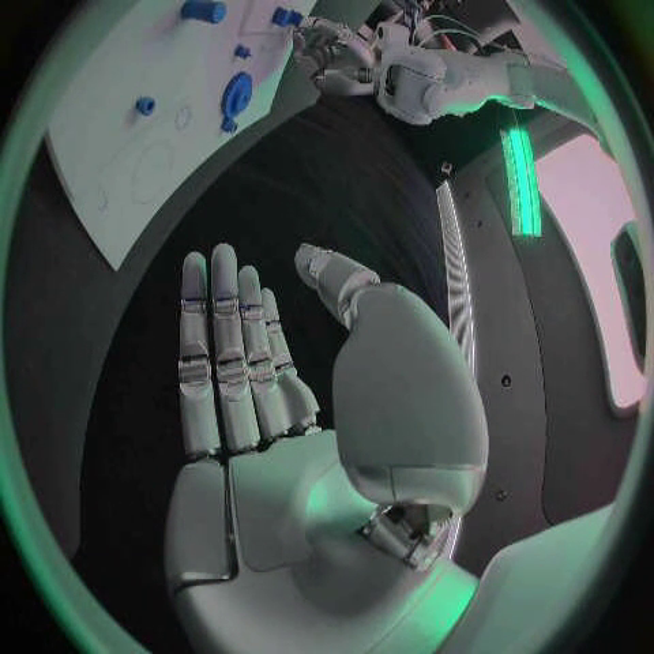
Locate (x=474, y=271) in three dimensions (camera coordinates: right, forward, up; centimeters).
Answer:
(181.4, 168.0, 51.0)

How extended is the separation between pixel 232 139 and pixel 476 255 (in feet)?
8.37

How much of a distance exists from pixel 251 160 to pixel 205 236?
203 millimetres

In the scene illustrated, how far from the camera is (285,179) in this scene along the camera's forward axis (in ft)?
1.29

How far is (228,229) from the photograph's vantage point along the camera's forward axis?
298mm

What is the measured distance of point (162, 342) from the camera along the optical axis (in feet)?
0.69

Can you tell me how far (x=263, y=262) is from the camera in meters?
0.34

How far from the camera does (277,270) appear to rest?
1.156ft

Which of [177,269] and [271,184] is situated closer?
[177,269]

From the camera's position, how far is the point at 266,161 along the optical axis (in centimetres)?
36.8

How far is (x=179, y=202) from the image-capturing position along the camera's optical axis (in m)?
0.21

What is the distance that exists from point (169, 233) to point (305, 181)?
1.145ft

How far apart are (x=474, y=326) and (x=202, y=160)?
2.25m

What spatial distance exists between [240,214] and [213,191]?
69 millimetres

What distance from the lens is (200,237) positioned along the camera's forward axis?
0.26 meters

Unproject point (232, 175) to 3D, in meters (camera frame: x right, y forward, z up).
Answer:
(-0.189, 0.311, 0.256)

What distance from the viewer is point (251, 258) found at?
0.32 meters

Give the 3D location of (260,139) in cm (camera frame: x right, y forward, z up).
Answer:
(-15.7, 36.4, 38.5)

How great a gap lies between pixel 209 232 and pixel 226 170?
0.13 metres

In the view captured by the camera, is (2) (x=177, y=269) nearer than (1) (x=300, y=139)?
Yes
